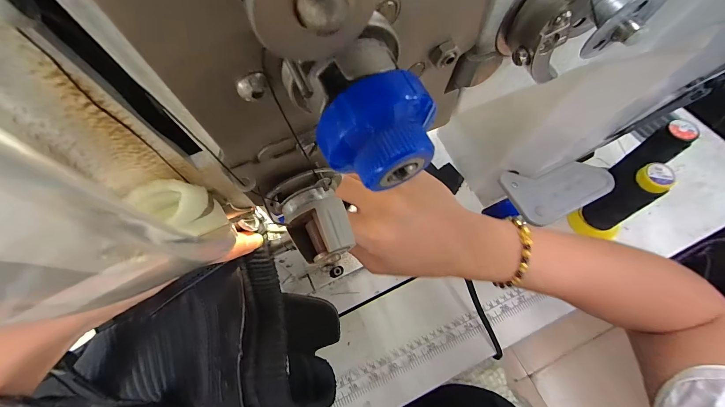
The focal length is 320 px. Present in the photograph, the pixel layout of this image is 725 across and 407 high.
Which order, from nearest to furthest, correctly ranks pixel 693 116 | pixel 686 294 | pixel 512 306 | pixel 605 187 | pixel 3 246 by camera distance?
pixel 3 246 < pixel 686 294 < pixel 605 187 < pixel 512 306 < pixel 693 116

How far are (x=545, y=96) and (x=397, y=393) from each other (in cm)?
33.9

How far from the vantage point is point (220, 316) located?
217 mm

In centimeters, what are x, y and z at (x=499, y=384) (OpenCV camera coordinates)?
(23.5, 31.0, 54.0)

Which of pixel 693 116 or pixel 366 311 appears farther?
pixel 693 116

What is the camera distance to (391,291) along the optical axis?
40.5cm

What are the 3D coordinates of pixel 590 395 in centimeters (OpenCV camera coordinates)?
(75.9, 64.2, 105.1)

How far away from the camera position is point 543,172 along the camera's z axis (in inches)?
13.86

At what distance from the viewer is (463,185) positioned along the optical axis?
1.508 feet

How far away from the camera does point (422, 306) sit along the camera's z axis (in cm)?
39.7

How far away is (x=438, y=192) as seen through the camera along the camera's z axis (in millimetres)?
217

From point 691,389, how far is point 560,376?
1.202 m

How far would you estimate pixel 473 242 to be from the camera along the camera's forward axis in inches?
8.50

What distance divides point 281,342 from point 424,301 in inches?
8.79

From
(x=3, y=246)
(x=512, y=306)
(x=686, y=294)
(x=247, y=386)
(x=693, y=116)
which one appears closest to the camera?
(x=3, y=246)

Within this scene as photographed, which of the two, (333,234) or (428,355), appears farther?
(428,355)

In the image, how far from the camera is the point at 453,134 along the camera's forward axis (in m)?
0.442

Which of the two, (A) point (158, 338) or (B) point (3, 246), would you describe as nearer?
(B) point (3, 246)

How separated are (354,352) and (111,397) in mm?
232

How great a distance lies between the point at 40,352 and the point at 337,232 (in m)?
0.170

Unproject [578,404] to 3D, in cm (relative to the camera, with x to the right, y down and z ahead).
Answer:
(75.7, 70.6, 110.5)

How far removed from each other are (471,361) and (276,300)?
0.257 meters

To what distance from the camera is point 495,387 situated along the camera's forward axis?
0.532 m
